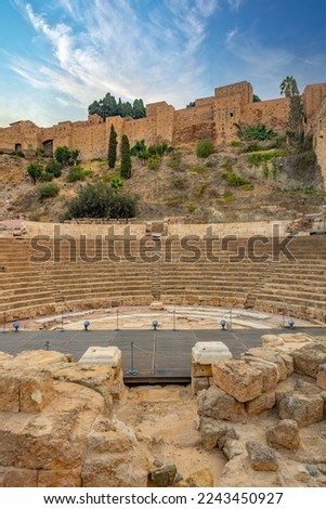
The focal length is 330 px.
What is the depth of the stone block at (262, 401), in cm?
412.1
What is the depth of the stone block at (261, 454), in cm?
302.5
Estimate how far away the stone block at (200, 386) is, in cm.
499.8
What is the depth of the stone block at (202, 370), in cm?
505.1
